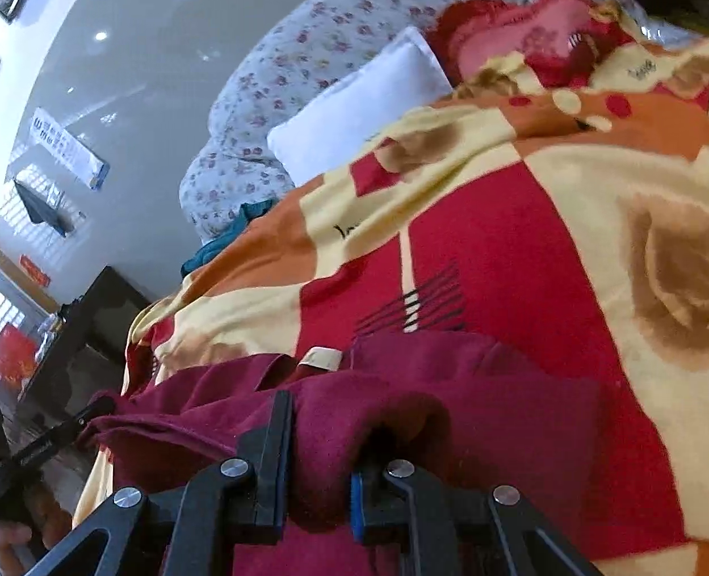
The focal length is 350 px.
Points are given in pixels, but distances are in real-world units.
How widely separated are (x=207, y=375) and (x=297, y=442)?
0.786 ft

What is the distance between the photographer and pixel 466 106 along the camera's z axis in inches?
12.91

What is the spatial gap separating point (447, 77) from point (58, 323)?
2.019 m

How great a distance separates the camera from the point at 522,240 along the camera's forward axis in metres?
0.212

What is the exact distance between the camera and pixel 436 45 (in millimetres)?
543

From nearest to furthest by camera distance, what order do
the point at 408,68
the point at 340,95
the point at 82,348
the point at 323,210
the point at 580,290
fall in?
the point at 580,290
the point at 323,210
the point at 408,68
the point at 340,95
the point at 82,348

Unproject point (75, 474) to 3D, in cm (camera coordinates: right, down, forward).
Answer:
(-186.2, 126.5, 153.7)

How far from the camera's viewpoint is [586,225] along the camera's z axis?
191 mm

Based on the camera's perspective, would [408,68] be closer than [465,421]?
No

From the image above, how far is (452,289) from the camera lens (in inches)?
8.96

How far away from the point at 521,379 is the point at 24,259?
2.670 metres

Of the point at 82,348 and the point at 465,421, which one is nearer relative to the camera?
the point at 465,421

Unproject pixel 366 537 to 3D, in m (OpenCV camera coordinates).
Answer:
(0.004, 0.054, 0.061)

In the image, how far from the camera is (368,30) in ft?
1.890

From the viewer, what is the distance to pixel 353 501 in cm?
7.0

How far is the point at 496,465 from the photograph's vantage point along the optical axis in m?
0.128

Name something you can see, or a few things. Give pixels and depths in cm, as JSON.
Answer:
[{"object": "garment", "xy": [459, 400], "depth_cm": 15.4}]
